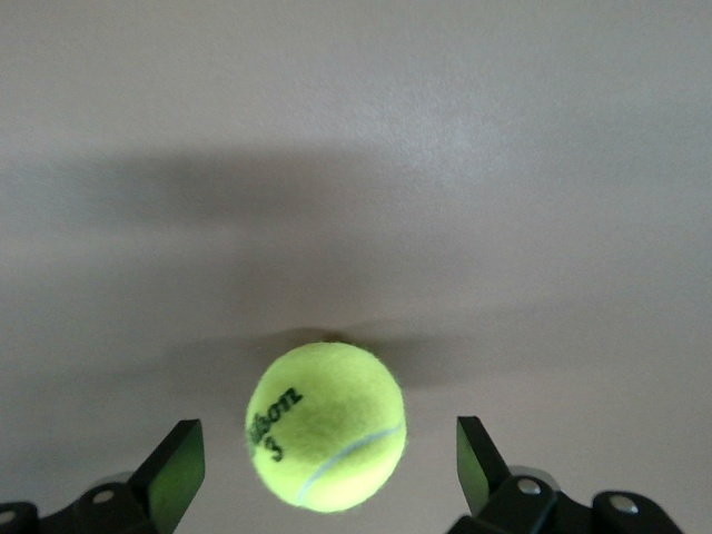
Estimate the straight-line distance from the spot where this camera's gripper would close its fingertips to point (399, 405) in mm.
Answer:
31

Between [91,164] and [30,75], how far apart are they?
0.129ft

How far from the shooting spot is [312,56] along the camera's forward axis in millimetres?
176

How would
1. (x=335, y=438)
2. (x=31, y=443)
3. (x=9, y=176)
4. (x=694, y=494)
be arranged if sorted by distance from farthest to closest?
(x=694, y=494) > (x=31, y=443) > (x=9, y=176) > (x=335, y=438)

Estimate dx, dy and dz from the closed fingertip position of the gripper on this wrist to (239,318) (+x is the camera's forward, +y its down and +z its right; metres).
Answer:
(0.037, -0.036, -0.045)

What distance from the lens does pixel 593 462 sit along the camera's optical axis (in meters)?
0.23

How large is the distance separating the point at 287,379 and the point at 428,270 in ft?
0.27

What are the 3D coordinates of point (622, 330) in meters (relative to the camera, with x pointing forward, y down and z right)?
(0.216, 0.031, 0.133)

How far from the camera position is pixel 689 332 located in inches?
8.61

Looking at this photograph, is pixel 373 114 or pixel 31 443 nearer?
pixel 373 114

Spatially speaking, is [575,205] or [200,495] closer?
[575,205]

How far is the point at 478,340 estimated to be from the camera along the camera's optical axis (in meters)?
0.21

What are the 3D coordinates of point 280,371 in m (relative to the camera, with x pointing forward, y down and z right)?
(0.175, 0.041, -0.032)

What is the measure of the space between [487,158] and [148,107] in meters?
0.15

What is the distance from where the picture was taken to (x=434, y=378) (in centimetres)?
21.5

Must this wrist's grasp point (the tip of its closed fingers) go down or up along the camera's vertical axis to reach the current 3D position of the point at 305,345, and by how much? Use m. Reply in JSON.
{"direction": "up", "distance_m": 0.025}

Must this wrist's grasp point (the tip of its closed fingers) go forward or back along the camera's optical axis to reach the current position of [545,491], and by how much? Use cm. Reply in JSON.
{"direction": "back", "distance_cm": 6.2}

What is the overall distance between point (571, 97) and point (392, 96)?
0.08 m

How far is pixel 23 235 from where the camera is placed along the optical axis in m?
0.18

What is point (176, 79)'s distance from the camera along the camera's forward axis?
175 millimetres

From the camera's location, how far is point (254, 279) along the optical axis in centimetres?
19.7

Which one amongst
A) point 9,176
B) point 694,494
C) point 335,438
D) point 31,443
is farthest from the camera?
point 694,494

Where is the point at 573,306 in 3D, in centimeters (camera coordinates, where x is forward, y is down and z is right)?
(21.1, 1.9, 10.6)

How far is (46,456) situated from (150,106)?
0.580 ft

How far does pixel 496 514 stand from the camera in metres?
0.09

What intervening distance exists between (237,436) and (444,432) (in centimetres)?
10.5

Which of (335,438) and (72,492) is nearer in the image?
(335,438)
